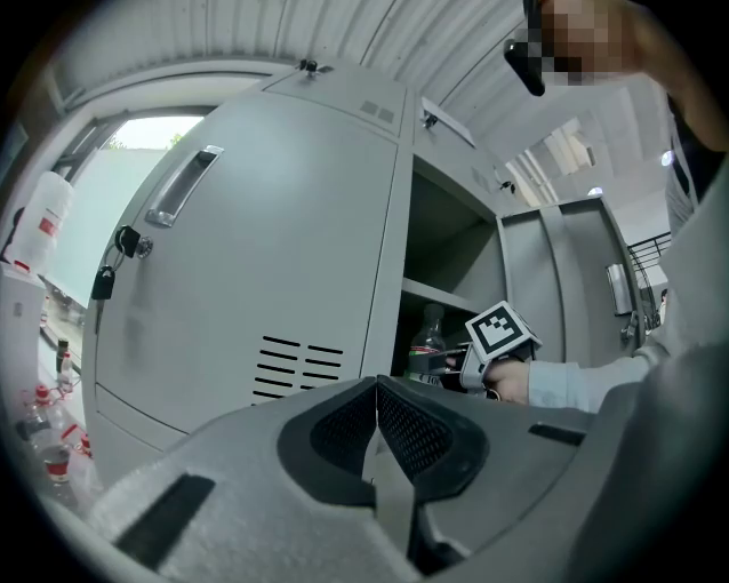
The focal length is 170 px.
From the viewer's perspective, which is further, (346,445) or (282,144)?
(282,144)

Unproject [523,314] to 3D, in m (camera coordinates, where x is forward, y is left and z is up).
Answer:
(0.247, -0.293, -0.043)

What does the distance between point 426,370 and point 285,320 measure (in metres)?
0.209

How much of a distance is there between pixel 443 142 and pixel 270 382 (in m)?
0.531

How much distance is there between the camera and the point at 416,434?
6.6 cm

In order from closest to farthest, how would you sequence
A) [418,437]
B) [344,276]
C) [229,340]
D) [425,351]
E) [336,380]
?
1. [418,437]
2. [229,340]
3. [336,380]
4. [344,276]
5. [425,351]

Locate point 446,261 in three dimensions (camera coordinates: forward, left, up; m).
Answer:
(0.480, -0.243, 0.090)

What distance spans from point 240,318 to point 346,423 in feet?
0.349

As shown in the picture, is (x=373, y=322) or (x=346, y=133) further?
(x=346, y=133)

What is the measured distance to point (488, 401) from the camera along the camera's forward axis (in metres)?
0.064

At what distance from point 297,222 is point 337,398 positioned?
14.5 cm

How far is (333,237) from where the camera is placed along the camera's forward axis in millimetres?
158

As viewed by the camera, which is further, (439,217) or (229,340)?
(439,217)

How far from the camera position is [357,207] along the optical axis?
0.175 m

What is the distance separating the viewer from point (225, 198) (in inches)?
4.92

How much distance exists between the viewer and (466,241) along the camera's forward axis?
41.2 cm

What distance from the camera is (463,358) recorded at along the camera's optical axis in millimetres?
207

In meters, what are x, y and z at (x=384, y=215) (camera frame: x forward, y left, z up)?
(0.187, -0.023, 0.087)

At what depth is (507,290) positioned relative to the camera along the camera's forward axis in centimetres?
27.2

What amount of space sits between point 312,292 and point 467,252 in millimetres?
427

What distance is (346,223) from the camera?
0.167 m

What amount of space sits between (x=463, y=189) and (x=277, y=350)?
1.294 ft

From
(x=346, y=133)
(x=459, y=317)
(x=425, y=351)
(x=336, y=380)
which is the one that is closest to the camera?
(x=336, y=380)
